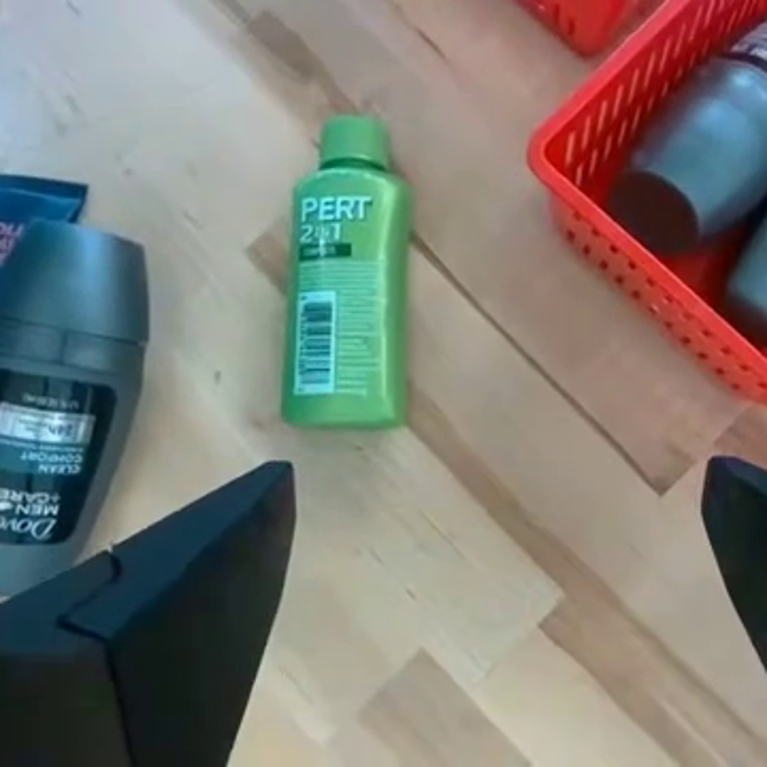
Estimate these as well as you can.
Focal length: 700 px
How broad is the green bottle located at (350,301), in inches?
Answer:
1.4 in
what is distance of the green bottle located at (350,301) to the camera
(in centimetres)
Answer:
20.7 cm
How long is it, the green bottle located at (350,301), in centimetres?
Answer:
9.8 cm
